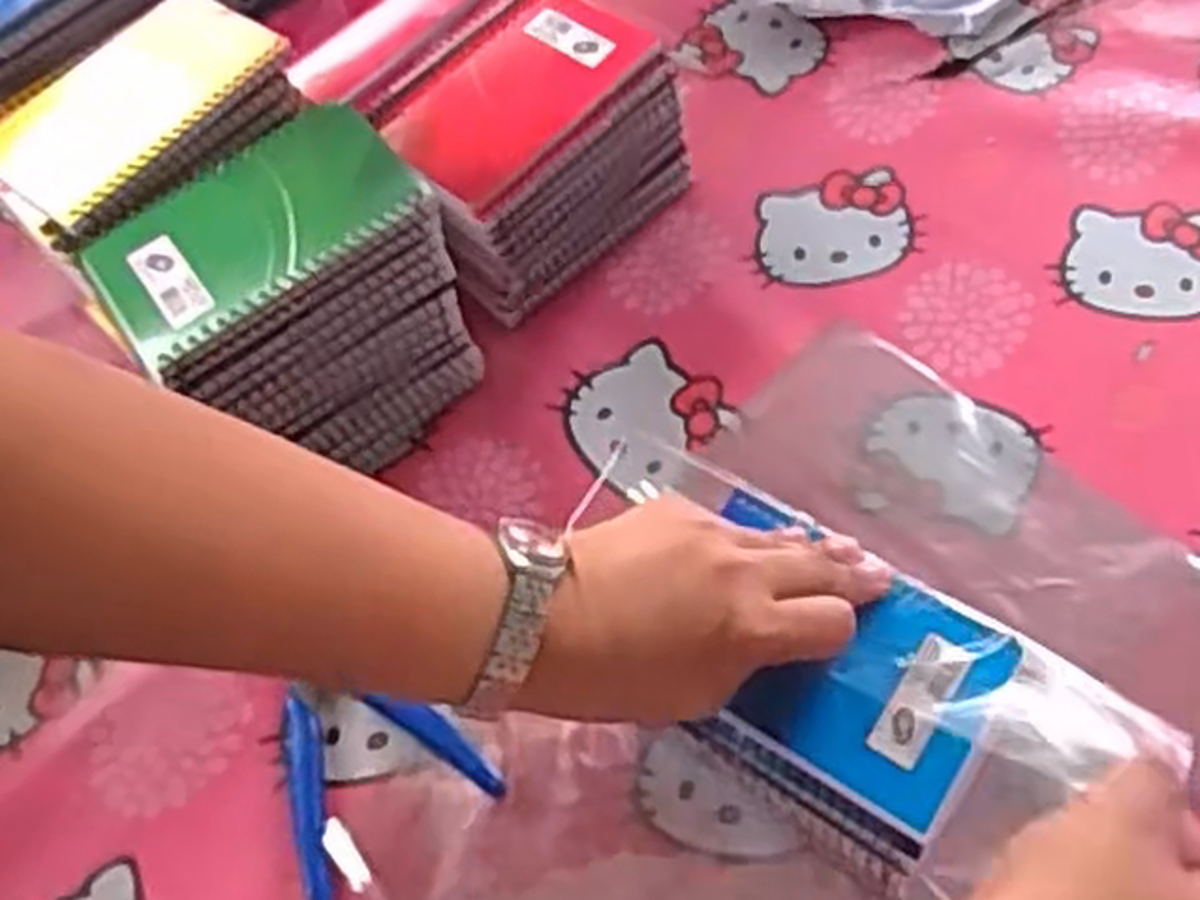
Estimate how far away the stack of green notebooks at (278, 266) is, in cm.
61.2
